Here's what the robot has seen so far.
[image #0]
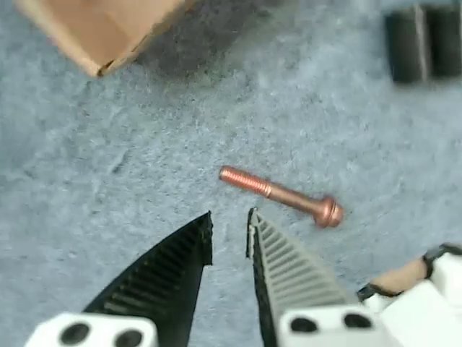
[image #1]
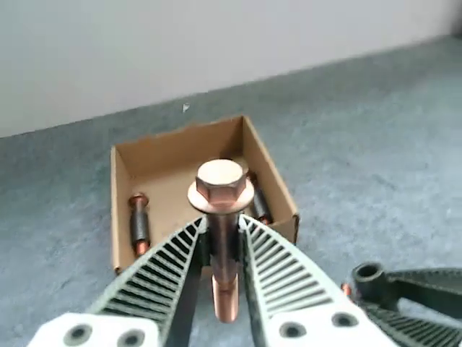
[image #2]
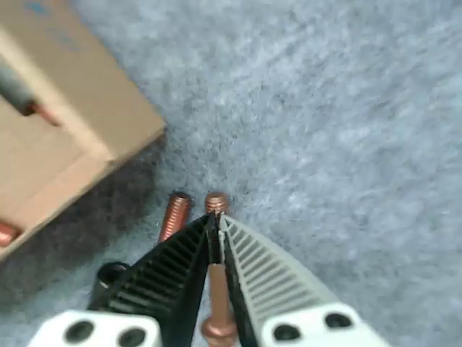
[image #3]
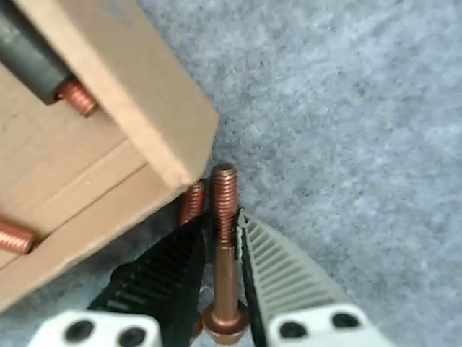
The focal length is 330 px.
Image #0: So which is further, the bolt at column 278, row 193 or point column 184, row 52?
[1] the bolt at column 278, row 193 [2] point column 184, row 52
[1]
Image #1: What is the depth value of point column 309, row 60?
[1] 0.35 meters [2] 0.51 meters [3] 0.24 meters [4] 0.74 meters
[2]
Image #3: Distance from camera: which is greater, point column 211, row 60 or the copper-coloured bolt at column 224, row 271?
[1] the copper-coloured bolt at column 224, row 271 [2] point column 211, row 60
[1]
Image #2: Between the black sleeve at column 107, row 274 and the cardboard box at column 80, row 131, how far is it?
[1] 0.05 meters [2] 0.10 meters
[2]
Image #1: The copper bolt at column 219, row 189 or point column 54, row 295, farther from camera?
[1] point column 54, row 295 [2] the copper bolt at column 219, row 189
[1]
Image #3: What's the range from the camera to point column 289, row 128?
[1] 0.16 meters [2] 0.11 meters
[2]
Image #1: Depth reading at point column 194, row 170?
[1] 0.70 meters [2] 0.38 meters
[2]
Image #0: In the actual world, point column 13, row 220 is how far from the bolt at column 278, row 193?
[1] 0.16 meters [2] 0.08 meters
[1]
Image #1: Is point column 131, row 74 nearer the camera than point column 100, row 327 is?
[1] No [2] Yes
[1]
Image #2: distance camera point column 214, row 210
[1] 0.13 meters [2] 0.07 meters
[1]
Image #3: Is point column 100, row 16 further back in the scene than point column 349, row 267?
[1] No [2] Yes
[1]
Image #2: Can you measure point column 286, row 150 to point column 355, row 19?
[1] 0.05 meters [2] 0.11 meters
[1]
